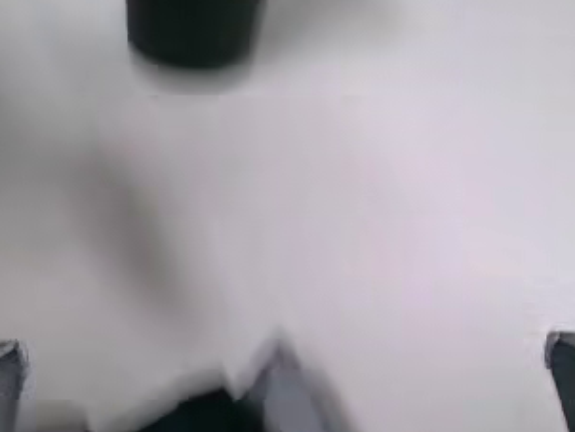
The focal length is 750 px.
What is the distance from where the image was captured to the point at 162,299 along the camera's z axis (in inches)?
10.26

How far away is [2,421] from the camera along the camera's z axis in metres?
0.089

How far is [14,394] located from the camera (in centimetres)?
9.4

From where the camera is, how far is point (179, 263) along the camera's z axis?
0.273m
